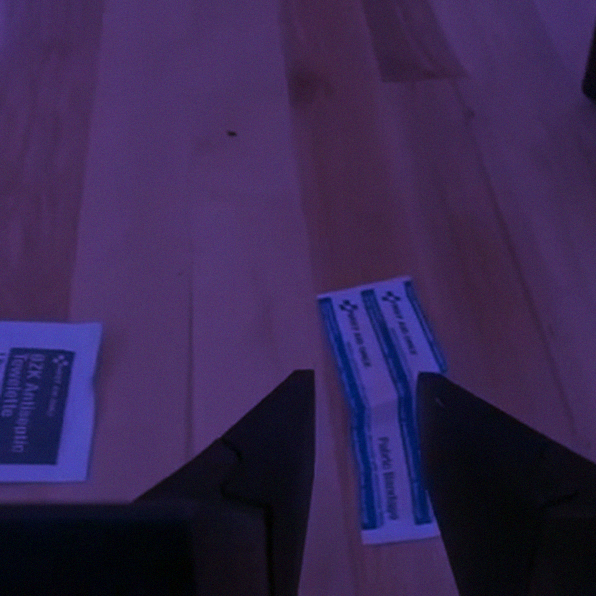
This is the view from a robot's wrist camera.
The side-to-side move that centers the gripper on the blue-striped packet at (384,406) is 0.011 meters to the right.
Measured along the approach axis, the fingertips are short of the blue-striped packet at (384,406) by 0.051 meters.
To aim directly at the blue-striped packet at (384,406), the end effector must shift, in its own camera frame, down.
